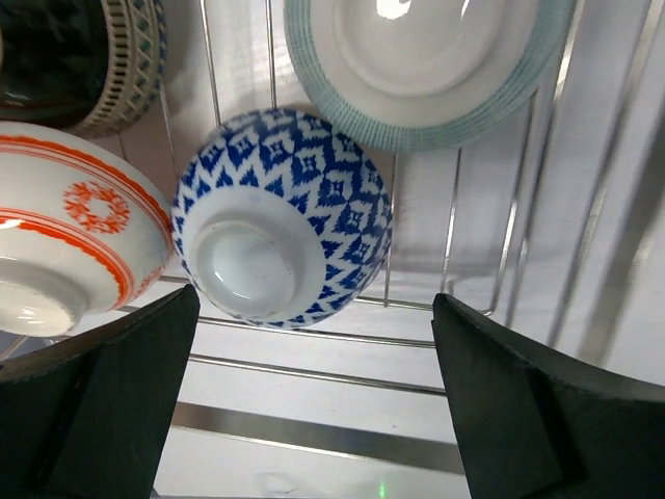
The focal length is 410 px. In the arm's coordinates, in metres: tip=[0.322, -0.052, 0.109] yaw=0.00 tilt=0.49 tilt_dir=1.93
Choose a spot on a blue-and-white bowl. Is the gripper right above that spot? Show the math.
Blue-and-white bowl: pixel (283, 218)
Where the gripper would land: (331, 264)
Error right in the picture ≈ -0.019 m
Error up in the picture ≈ 0.021 m
Picture right, in the arm's axes = (cos(yaw), sin(yaw)) = (cos(0.00), sin(0.00)) = (1.000, 0.000)
Picture up, in the arm's axes = (-sin(yaw), cos(yaw)) = (0.000, 1.000)
Move = error right × picture right + error up × picture up = -0.019 × (1.000, 0.000) + 0.021 × (0.000, 1.000) = (-0.019, 0.021) m
New position = tip + move = (0.322, -0.052) + (-0.019, 0.021) = (0.303, -0.031) m
Distance to move = √((-0.019)² + 0.021²) = 0.028 m
Lined up (within 0.02 m)? 0.028 ≥ 0.02, so no
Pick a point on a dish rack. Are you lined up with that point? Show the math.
Dish rack: pixel (393, 298)
Where the gripper would land: (331, 264)
Error right in the picture ≈ 0.027 m
Error up in the picture ≈ -0.057 m
Picture right, in the arm's axes = (cos(yaw), sin(yaw)) = (cos(0.00), sin(0.00)) = (1.000, 0.000)
Picture up, in the arm's axes = (-sin(yaw), cos(yaw)) = (0.000, 1.000)
Move = error right × picture right + error up × picture up = 0.027 × (1.000, 0.000) + (-0.057) × (0.000, 1.000) = (0.027, -0.057) m
New position = tip + move = (0.322, -0.052) + (0.027, -0.057) = (0.349, -0.109) m
Distance to move = √(0.027² + (-0.057)²) = 0.063 m
Lined up (within 0.02 m)? 0.063 ≥ 0.02, so no
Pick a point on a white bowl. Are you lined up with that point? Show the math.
White bowl: pixel (86, 226)
Where the gripper would land: (331, 264)
Error right in the picture ≈ -0.104 m
Error up in the picture ≈ 0.015 m
Picture right, in the arm's axes = (cos(yaw), sin(yaw)) = (cos(0.00), sin(0.00)) = (1.000, 0.000)
Picture up, in the arm's axes = (-sin(yaw), cos(yaw)) = (0.000, 1.000)
Move = error right × picture right + error up × picture up = -0.104 × (1.000, 0.000) + 0.015 × (0.000, 1.000) = (-0.104, 0.015) m
New position = tip + move = (0.322, -0.052) + (-0.104, 0.015) = (0.218, -0.037) m
Distance to move = √((-0.104)² + 0.015²) = 0.105 m
Lined up (within 0.02 m)? 0.105 ≥ 0.02, so no
